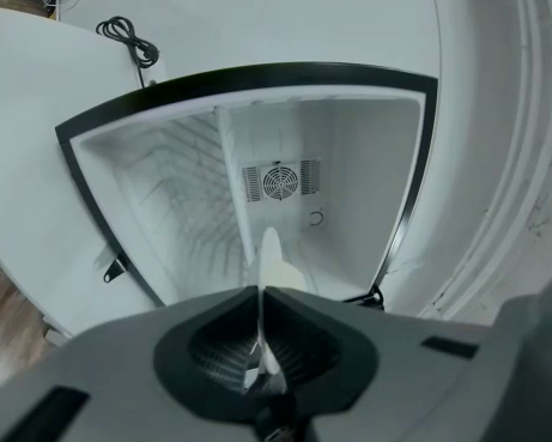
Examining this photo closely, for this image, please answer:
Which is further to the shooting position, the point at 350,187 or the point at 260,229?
the point at 260,229

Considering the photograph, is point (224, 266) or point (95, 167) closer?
point (95, 167)

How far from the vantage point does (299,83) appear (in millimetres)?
130

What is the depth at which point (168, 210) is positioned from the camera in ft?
1.118

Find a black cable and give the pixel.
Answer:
(129, 37)

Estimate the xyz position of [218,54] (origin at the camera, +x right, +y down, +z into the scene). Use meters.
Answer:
(-0.196, -0.583, 0.457)

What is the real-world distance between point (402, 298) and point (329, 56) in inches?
111.09

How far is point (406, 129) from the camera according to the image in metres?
0.183

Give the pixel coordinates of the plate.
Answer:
(268, 250)

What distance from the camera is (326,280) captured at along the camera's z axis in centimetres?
39.5

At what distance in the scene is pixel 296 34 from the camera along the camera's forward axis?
0.466m

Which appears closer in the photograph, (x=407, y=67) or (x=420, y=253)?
(x=407, y=67)

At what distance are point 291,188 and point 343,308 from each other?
35.6 cm

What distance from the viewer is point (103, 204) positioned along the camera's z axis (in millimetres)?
173

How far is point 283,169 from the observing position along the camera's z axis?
0.384m

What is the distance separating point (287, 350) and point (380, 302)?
0.350m

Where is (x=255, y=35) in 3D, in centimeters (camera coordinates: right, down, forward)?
(-6.1, -65.8, 44.3)

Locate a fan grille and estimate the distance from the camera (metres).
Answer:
(280,180), 0.396 metres

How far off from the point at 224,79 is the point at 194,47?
62.0cm

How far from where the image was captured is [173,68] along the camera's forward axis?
44.2 cm
